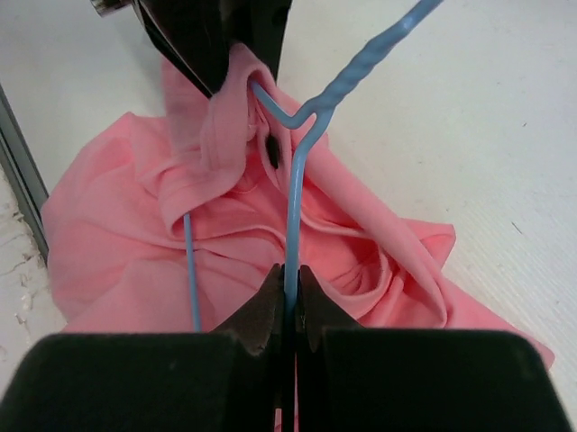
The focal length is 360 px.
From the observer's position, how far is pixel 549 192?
0.782 feet

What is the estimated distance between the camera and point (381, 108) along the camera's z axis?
26.9 cm

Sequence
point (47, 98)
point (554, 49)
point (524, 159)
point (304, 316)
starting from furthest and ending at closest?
point (47, 98)
point (554, 49)
point (524, 159)
point (304, 316)

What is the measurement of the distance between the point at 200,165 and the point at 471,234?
0.185m

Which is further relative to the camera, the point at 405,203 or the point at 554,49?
the point at 554,49

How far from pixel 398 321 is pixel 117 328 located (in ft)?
0.500

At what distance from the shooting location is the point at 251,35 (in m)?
0.132

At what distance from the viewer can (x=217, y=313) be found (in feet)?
0.655

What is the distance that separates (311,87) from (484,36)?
147 mm

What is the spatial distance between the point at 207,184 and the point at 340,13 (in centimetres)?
20.1

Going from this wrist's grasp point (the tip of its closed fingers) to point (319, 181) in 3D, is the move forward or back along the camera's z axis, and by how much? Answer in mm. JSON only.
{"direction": "forward", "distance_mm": 54}

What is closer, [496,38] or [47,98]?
[496,38]

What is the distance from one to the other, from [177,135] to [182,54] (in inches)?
4.85

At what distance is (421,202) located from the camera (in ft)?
0.801

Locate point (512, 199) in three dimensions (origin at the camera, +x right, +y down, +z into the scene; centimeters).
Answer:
(15.4, -1.4, 23.9)

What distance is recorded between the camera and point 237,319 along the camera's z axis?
0.089 m

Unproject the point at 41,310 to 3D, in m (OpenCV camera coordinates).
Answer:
(-0.170, 0.063, 0.242)

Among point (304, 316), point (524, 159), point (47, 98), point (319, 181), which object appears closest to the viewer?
point (304, 316)

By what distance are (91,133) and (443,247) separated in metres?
0.277

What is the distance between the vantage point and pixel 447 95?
0.877ft

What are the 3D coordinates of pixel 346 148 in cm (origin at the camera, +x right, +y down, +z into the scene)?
(4.3, -5.3, 26.2)

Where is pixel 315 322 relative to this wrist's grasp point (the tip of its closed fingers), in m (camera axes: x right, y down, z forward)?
(0.008, 0.002, -0.063)

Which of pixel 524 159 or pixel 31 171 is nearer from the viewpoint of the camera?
pixel 524 159

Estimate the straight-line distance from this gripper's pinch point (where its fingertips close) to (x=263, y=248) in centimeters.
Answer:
6.6

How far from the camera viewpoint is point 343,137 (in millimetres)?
265

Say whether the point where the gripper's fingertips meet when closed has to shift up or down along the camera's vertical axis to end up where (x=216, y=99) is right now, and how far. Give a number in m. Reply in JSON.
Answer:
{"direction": "up", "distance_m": 0.075}

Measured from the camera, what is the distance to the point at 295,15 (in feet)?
0.993
